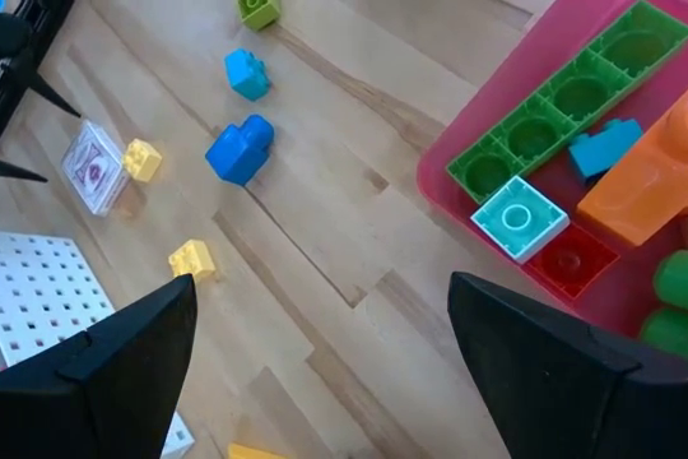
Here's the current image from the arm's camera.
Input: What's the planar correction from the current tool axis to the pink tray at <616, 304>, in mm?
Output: The sideways and vertical offset from the gripper's axis to the pink tray at <616, 304> is 171mm right and 66mm down.
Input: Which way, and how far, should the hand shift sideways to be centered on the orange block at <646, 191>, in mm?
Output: 146mm right to line up with the orange block at <646, 191>.
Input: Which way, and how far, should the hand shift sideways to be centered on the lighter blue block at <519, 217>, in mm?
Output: 105mm right to line up with the lighter blue block at <519, 217>.
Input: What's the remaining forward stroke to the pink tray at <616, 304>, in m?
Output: That'd be 0.105m.
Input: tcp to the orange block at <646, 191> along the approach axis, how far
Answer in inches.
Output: Looks like 3.2in.
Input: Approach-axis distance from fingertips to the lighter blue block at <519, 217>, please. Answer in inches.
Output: Roughly 4.0in.
